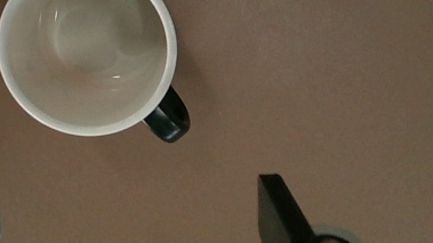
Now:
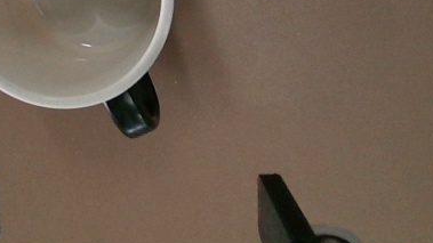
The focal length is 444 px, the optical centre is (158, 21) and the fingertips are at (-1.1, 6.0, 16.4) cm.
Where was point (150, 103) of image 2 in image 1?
[179, 111]
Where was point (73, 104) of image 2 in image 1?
[118, 127]
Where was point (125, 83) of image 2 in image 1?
[155, 100]
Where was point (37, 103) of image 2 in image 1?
[90, 134]
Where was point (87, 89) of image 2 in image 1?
[126, 113]
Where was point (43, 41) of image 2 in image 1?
[81, 83]
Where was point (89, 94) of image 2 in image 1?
[129, 116]
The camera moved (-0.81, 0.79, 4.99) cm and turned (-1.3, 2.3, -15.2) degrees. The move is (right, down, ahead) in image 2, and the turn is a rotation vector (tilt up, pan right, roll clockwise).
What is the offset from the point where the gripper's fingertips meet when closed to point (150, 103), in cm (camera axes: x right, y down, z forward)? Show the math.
Same point in image 1: (179, 111)
Lens distortion: small
With the camera's turn undone = (179, 111) rotated by (1.3, -2.3, 15.2) degrees = (138, 101)
Shift in x = 138 - 150 = -12 px
Pixels from centre = 138 - 158 = -20 px
Depth = (focal length * move right - pixels from centre * move ahead) / shift = (444 * (-0.81) - (-20) * 4.99) / (-12) = (-359.64 - (-99.8)) / (-12) = -259.84 / (-12) = 21.7 cm
Right of the camera = (x - centre x) * depth / focal length = (150 - 158) * 21.7 / 444 = -0.4 cm
Down from the camera = (y - centre y) * depth / focal length = (103 - 21) * 21.7 / 444 = 4.0 cm
Offset = (right, down, depth) - fingertips = (-0.4, 4.0, 21.7) - (-1.1, 6.0, 16.4) = (0.7, -2.0, 5.3) cm
Between the fingers? no
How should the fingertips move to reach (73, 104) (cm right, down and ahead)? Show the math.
Same point in image 1: (118, 127)
Lens distortion: small
With the camera's turn undone = (118, 127) rotated by (1.3, -2.3, 15.2) degrees = (75, 101)
Shift in y = 101 - 104 = -3 px, too small to triangulate
Depth by eye ≈ 18.5 cm
Right of the camera = (x - centre x) * depth / focal length = (73 - 158) * 18.5 / 444 = -3.5 cm
Down from the camera = (y - centre y) * depth / focal length = (104 - 21) * 18.5 / 444 = 3.5 cm
Offset = (right, down, depth) - fingertips = (-3.5, 3.5, 18.5) - (-1.1, 6.0, 16.4) = (-2.4, -2.5, 2.1) cm
Between the fingers? no
